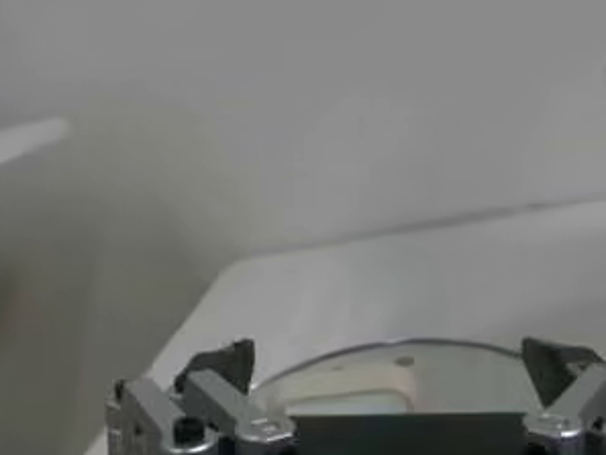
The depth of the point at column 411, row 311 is 56 cm.
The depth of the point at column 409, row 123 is 70 cm.
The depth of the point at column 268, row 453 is 16 cm.
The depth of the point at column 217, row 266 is 81 cm.
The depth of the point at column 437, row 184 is 71 cm.
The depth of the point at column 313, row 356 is 54 cm.
